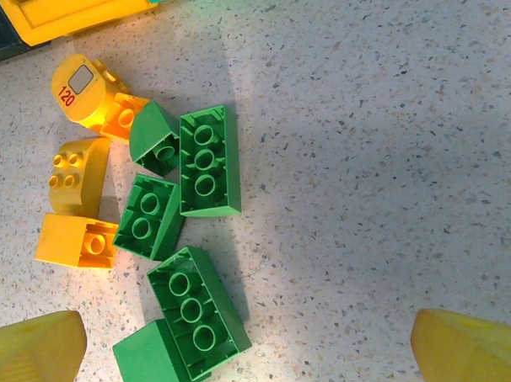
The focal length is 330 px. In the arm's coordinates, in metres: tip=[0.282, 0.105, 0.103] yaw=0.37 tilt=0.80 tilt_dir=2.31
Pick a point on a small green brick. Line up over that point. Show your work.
Small green brick: pixel (152, 220)
Spot straight below the gripper: (307, 312)
Offset right in the image: about -0.088 m
Offset up in the image: about 0.055 m
Image right, in the arm's axes = (cos(yaw), sin(yaw)) = (cos(0.37), sin(0.37)) = (0.932, 0.362)
Image up, in the arm's axes = (-sin(yaw), cos(yaw)) = (-0.362, 0.932)
Move = offset right * image right + offset up * image up = -0.088 * (0.932, 0.362) + 0.055 * (-0.362, 0.932) = (-0.102, 0.019) m
Target = tip + move = (0.282, 0.105) + (-0.102, 0.019) = (0.180, 0.124) m
Length of the move = sqrt((-0.102)^2 + 0.019^2) = 0.104 m
Lined up before the move (within 0.02 m)? 0.104 >= 0.02, so no
